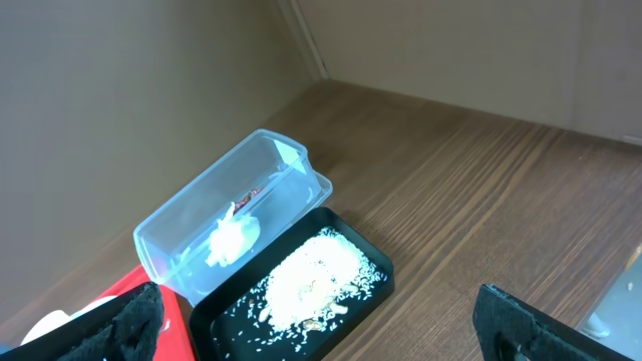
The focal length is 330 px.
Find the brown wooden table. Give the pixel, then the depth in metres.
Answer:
(482, 202), 0.459 metres

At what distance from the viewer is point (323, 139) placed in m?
0.731

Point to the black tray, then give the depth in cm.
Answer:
(302, 286), 47.4 cm

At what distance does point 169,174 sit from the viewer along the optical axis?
0.836 meters

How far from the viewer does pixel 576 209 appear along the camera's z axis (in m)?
0.399

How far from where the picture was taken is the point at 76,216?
75.1 centimetres

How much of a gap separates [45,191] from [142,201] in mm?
194

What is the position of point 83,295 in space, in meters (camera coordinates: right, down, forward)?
(-0.502, 0.249, 0.691)

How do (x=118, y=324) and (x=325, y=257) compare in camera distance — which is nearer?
(x=118, y=324)

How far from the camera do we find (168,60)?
0.737m

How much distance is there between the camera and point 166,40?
0.719m

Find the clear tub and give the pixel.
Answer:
(236, 215)

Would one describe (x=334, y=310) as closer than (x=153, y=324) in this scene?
No

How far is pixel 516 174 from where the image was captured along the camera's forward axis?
46.7 cm

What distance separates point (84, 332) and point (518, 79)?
0.589 m

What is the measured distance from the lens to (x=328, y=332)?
0.411 meters

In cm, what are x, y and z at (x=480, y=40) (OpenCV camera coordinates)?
(25.3, -21.5, 50.1)

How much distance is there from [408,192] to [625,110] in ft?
0.960

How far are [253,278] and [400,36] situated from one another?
20.31 inches

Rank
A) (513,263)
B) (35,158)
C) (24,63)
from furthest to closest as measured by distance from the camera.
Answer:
1. (35,158)
2. (24,63)
3. (513,263)
